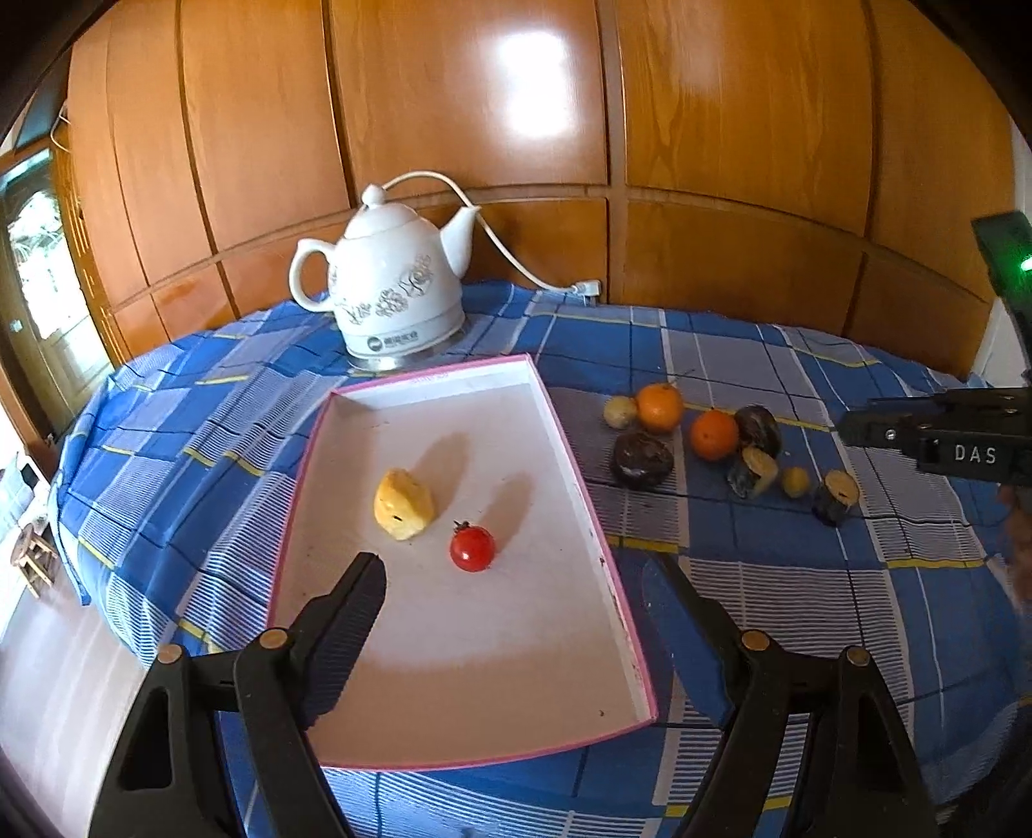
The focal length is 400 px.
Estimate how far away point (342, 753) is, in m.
0.143
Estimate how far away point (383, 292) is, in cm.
36.0
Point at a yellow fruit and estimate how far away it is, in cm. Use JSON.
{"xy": [403, 505], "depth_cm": 23.4}
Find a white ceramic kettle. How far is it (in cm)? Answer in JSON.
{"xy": [395, 269], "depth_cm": 35.2}
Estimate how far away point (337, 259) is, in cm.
35.9
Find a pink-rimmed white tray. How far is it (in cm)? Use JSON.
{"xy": [517, 659], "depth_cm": 18.2}
